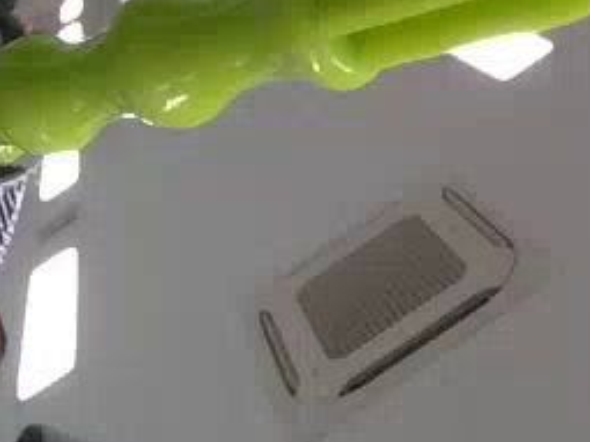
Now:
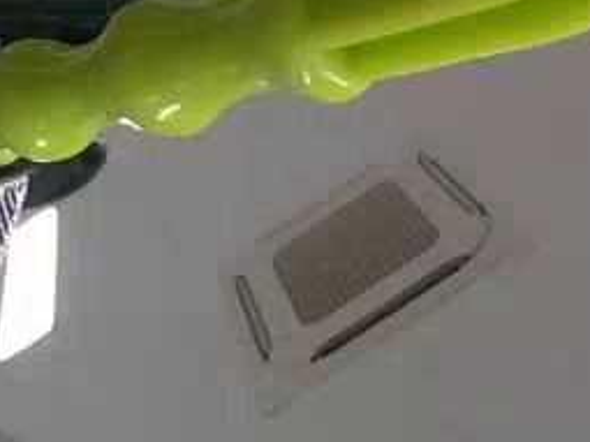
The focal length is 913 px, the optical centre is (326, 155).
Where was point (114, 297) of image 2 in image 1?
[137, 334]
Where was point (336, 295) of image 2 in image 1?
[363, 329]
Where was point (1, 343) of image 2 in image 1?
[22, 382]
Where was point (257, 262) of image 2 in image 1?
[280, 298]
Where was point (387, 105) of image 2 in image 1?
[409, 140]
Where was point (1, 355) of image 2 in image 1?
[22, 394]
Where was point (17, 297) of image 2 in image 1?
[37, 339]
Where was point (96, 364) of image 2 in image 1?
[119, 401]
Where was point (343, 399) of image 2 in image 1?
[372, 433]
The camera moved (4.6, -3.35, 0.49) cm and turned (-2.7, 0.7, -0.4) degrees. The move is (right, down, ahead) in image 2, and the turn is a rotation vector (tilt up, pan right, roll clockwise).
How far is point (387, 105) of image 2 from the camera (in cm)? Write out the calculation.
In image 1: (409, 140)
Lens distortion: small
Without the rotation = (409, 140) rotated by (2.7, -0.7, 0.4) degrees = (398, 97)
Shift in x = 398 − 387 = 11 px
Pixels from centre = 398 − 326 = 72 px
Depth = (focal length × move right − pixels from centre × move ahead) / shift = (913 × 4.6 − 72 × 0.49) / 11 = (4199.8 − 35.28) / 11 = 4164.52 / 11 = 378.6 cm
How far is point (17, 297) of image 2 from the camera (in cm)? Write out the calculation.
In image 1: (37, 339)
Lens distortion: small
Without the rotation = (37, 339) rotated by (2.7, -0.7, 0.4) degrees = (26, 293)
Shift in x = 26 − 17 = 9 px, too small to triangulate
Depth ≈ 407.8 cm
